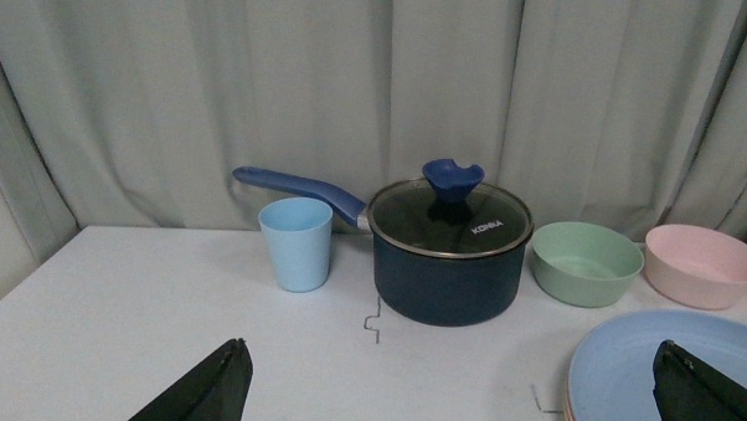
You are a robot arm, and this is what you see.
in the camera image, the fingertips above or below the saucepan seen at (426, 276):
below
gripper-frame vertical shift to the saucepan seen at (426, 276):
19.4 centimetres down
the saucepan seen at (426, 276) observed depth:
46.7 centimetres
